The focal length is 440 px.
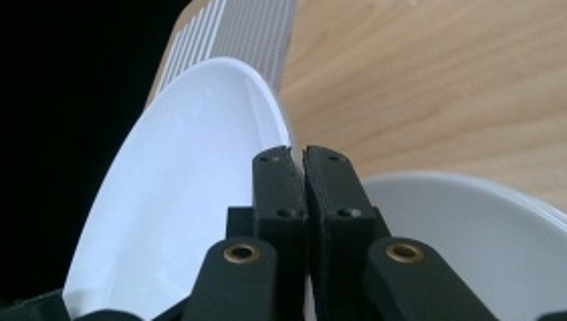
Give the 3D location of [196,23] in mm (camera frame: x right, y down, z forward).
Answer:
(-117, -185, 583)

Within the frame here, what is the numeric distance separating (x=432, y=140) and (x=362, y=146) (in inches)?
1.66

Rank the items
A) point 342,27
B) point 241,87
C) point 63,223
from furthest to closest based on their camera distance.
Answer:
point 63,223, point 342,27, point 241,87

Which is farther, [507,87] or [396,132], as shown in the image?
[396,132]

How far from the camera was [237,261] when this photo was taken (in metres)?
0.07

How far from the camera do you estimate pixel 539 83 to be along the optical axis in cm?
17.0

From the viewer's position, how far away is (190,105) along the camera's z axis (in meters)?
0.21

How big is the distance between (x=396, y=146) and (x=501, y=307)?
0.09m

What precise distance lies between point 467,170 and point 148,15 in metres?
1.26

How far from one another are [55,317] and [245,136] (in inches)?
5.72

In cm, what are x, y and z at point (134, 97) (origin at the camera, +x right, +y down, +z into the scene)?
(-43.9, -18.4, 126.4)

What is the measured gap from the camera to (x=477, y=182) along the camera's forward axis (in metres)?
0.15

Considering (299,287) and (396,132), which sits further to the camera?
(396,132)

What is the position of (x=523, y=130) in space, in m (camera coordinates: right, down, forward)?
(0.089, -0.011, 0.167)

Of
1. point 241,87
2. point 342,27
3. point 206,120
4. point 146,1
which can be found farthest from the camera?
point 146,1

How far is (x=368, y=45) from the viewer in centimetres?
26.3

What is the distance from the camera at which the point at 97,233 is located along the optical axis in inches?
9.53

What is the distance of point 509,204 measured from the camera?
138 mm

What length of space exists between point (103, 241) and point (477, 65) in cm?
20.9

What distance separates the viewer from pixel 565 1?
0.17 m

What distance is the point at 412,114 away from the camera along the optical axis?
213 millimetres

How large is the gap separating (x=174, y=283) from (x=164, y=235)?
0.091 feet

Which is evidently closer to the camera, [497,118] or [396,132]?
[497,118]
